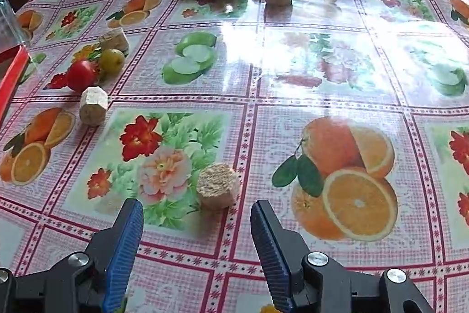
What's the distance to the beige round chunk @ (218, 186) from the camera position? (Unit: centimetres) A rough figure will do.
14 cm.
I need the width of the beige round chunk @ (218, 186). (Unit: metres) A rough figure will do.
Around 0.02 m, I'd say.
